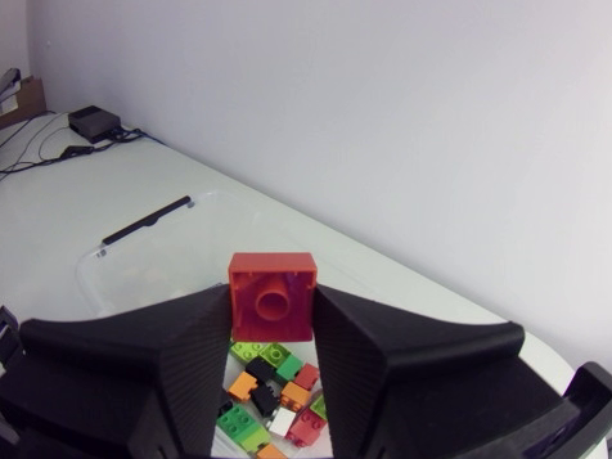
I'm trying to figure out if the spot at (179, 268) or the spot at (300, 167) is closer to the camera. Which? the spot at (179, 268)
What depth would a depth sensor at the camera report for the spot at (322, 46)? ~41.4cm
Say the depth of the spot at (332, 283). ~27.0cm
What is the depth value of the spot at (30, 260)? ~35.5cm
